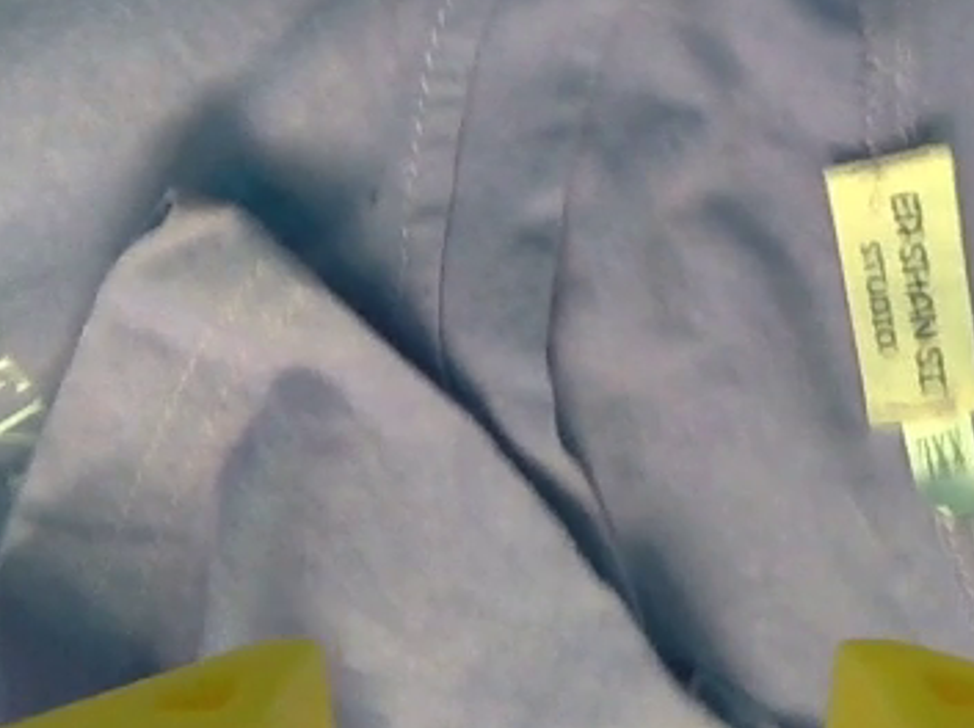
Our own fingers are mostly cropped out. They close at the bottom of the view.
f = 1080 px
Query: State the distance between the gripper fingertips and the white neck label at (900, 282). Round it. Tell me briefly.
Result: The white neck label at (900, 282) is 8 centimetres away.
